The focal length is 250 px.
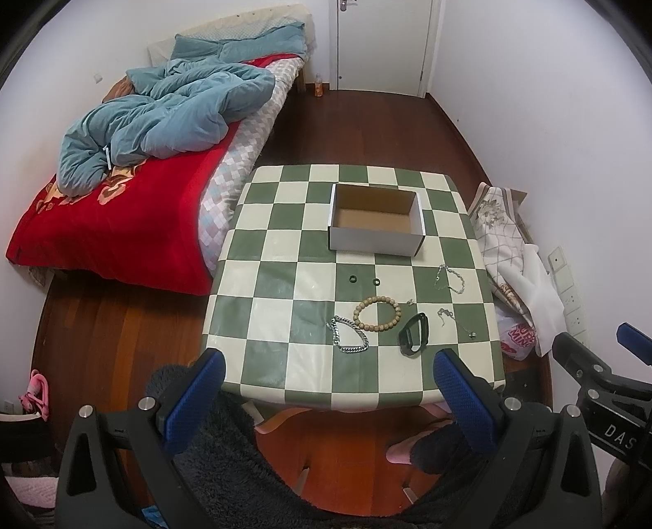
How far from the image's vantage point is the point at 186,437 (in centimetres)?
6.3

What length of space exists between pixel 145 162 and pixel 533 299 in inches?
54.06

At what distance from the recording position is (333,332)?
0.42 meters

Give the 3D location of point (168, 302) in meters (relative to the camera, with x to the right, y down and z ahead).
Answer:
(-0.670, 0.156, 0.917)

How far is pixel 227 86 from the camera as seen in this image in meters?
0.56

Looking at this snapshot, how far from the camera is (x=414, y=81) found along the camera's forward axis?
6.103 feet

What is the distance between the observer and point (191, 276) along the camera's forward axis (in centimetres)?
64.7

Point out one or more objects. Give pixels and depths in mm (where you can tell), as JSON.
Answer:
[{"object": "open cardboard box", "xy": [376, 239], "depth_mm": 467}, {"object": "checkered table", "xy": [284, 252], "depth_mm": 508}, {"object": "beaded bracelet", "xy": [377, 313]}]

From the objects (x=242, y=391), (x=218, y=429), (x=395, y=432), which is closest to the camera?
(x=218, y=429)

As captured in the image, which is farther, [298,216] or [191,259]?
[191,259]

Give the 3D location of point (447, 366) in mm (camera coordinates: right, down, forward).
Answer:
(52, 43, 93)

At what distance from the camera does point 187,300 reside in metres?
0.93

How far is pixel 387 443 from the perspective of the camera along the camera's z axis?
653 mm

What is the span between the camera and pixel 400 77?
1.85 m

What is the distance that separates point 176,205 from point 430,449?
84.5 centimetres

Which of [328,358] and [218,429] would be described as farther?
[328,358]

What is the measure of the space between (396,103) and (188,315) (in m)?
2.26

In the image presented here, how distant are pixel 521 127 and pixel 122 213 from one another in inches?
65.17
